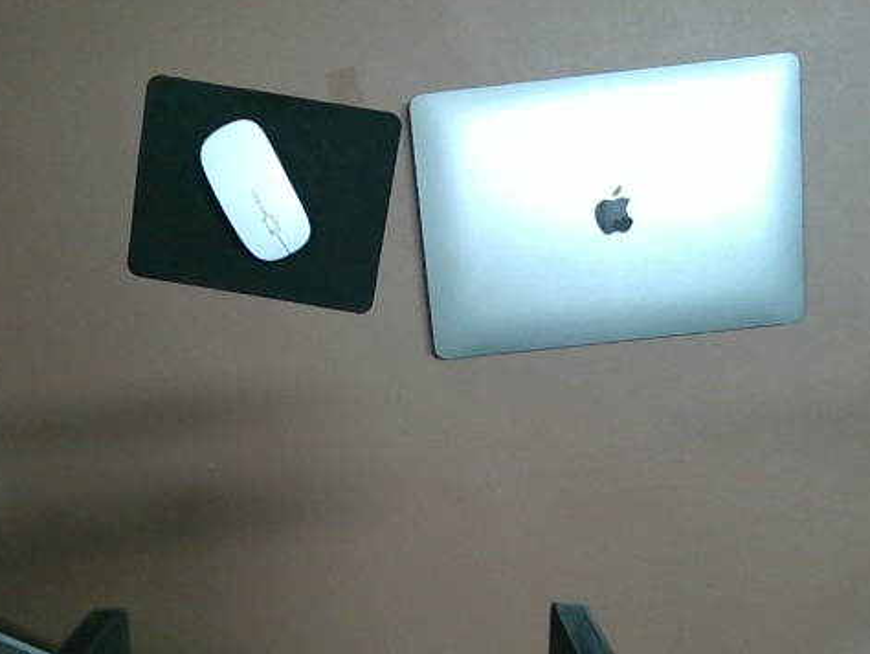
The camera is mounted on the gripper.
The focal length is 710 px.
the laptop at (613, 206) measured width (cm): 21
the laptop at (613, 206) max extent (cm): 30
